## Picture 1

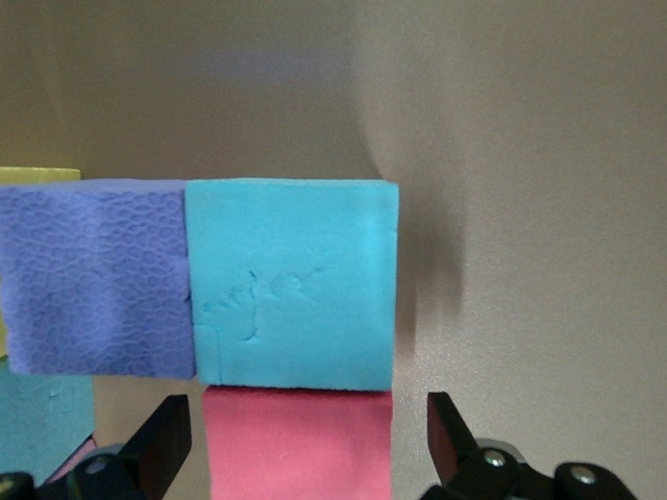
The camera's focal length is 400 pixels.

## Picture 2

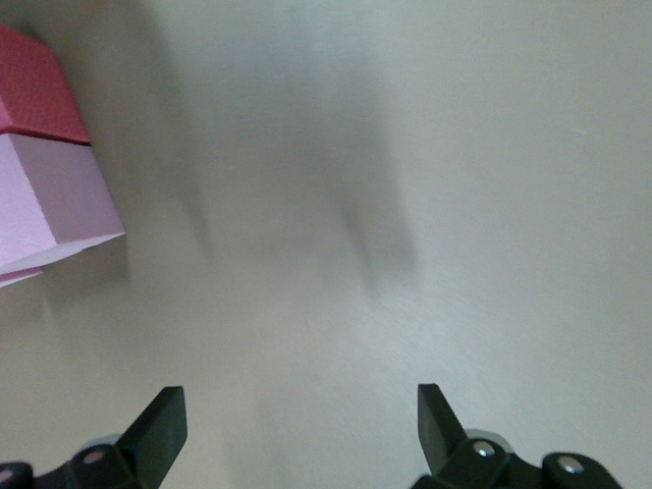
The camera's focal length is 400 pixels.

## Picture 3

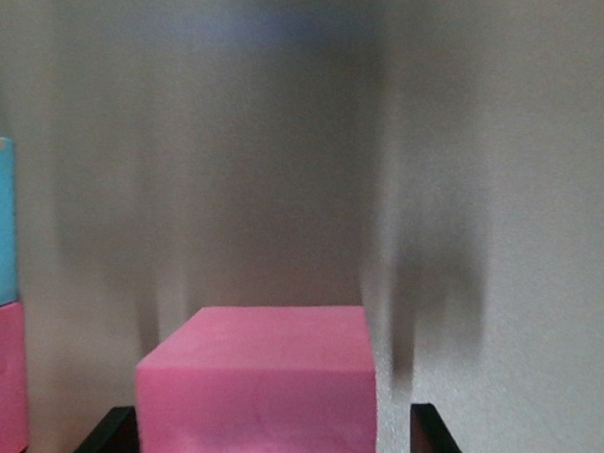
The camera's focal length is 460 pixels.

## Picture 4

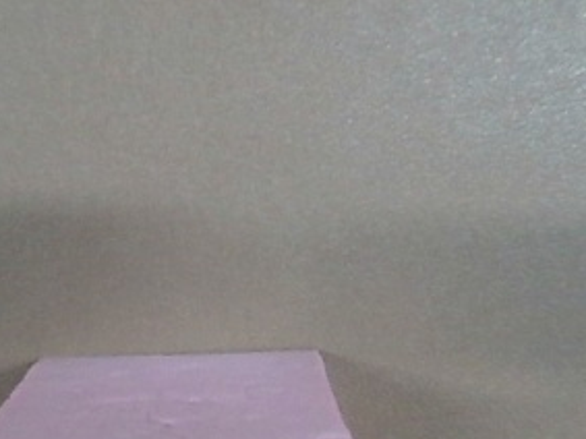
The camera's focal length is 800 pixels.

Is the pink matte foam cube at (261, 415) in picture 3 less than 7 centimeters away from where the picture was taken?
no
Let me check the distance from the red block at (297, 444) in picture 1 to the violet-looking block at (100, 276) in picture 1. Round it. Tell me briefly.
Roughly 8 centimeters.
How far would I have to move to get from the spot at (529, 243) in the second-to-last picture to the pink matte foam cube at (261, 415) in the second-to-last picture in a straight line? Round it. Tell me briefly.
~11 centimeters
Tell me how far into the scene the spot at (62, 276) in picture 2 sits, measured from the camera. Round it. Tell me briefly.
Roughly 26 centimeters.
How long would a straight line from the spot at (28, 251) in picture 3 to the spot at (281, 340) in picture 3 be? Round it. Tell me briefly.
Around 11 centimeters.
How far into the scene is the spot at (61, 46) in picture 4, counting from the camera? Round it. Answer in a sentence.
Its depth is about 16 centimeters.
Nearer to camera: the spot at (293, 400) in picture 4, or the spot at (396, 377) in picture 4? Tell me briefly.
Closer: the spot at (293, 400) in picture 4
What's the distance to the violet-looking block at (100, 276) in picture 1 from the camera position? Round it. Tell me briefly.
11 centimeters.
